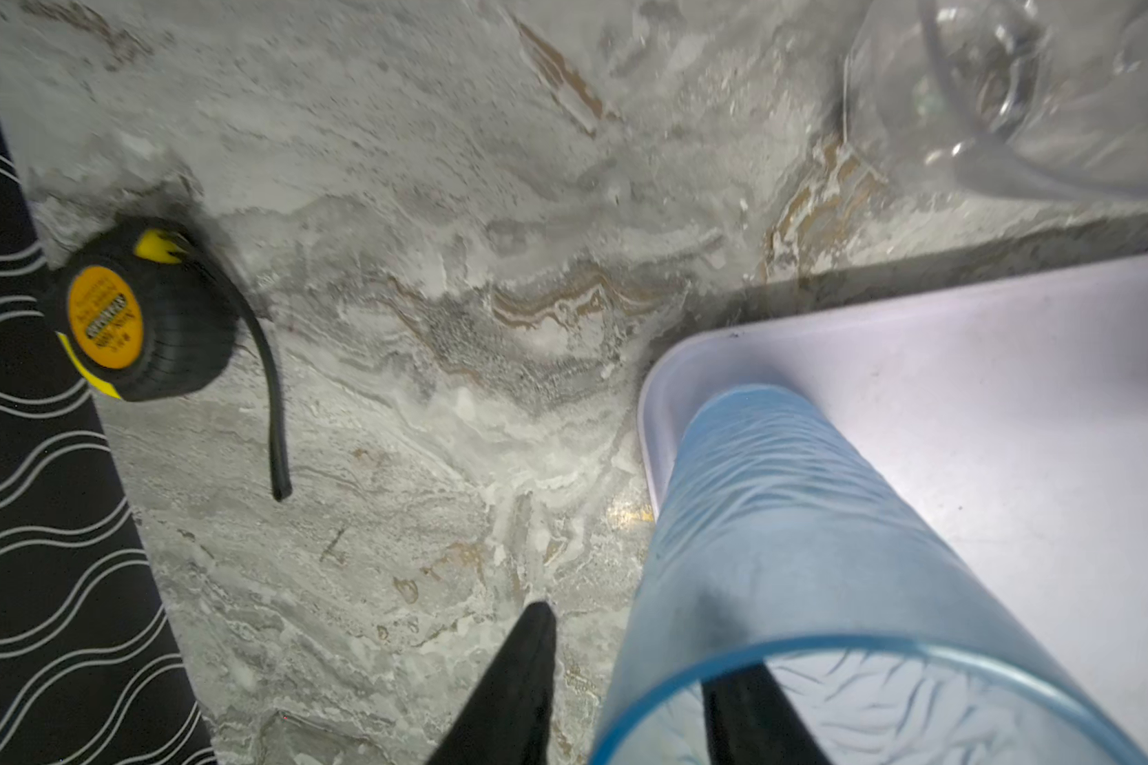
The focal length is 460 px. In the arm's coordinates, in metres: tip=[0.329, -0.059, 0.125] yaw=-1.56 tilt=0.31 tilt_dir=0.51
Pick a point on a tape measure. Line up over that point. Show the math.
Tape measure: pixel (122, 330)
Where the gripper would land: (630, 630)
Offset right in the picture ≈ -0.233 m
Offset up in the picture ≈ 0.045 m
Picture right, in the arm's axes = (cos(yaw), sin(yaw)) = (cos(-1.56), sin(-1.56)) = (0.011, -1.000)
Picture up, in the arm's axes = (-sin(yaw), cos(yaw)) = (1.000, 0.011)
Move = offset right × picture right + offset up × picture up = -0.233 × (0.011, -1.000) + 0.045 × (1.000, 0.011) = (0.042, 0.233) m
Goal = tip + move = (0.329, -0.059) + (0.042, 0.233) = (0.371, 0.174) m
Distance to move = √(0.042² + 0.233²) = 0.237 m
Already lined up (within 0.02 m)? 0.237 ≥ 0.02, so no
